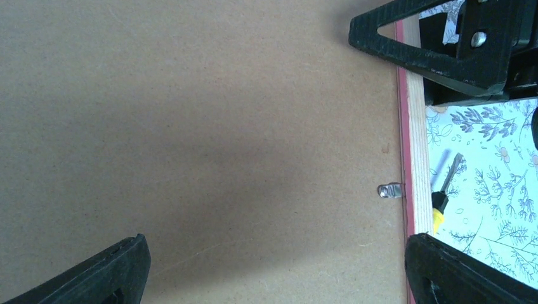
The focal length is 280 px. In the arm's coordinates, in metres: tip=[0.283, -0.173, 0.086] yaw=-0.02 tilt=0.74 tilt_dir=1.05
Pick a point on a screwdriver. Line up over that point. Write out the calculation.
Screwdriver: pixel (439, 199)
Spot straight below the gripper: (227, 233)
Error right in the picture ≈ 0.178 m
Error up in the picture ≈ 0.020 m
Picture right, in the arm's axes = (cos(yaw), sin(yaw)) = (cos(-0.02), sin(-0.02)) = (1.000, -0.020)
Picture up, in the arm's axes = (-sin(yaw), cos(yaw)) = (0.020, 1.000)
Move = error right * picture right + error up * picture up = 0.178 * (1.000, -0.020) + 0.020 * (0.020, 1.000) = (0.178, 0.016) m
Target = tip + move = (0.283, -0.173) + (0.178, 0.016) = (0.461, -0.157) m
Length of the move = sqrt(0.178^2 + 0.016^2) = 0.179 m
Lined up already (within 0.02 m)? 0.179 >= 0.02, so no
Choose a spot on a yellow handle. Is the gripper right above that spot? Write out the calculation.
Yellow handle: pixel (439, 221)
Spot straight below the gripper: (227, 233)
Error right in the picture ≈ 0.177 m
Error up in the picture ≈ 0.001 m
Picture right, in the arm's axes = (cos(yaw), sin(yaw)) = (cos(-0.02), sin(-0.02)) = (1.000, -0.020)
Picture up, in the arm's axes = (-sin(yaw), cos(yaw)) = (0.020, 1.000)
Move = error right * picture right + error up * picture up = 0.177 * (1.000, -0.020) + 0.001 * (0.020, 1.000) = (0.177, -0.003) m
Target = tip + move = (0.283, -0.173) + (0.177, -0.003) = (0.460, -0.176) m
Length of the move = sqrt(0.177^2 + (-0.003)^2) = 0.177 m
Lined up (within 0.02 m)? 0.177 >= 0.02, so no
